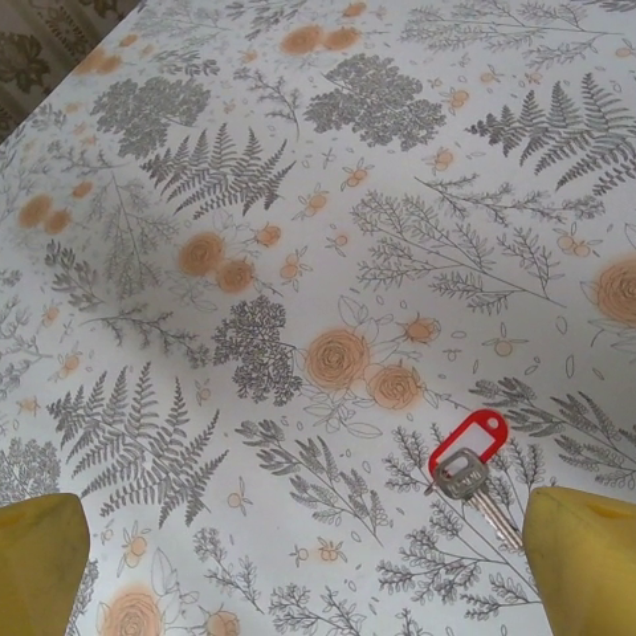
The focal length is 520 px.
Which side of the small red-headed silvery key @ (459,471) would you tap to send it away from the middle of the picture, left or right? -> left
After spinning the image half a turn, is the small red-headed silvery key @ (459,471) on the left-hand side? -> yes
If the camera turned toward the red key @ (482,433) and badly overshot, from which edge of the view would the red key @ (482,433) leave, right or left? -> left
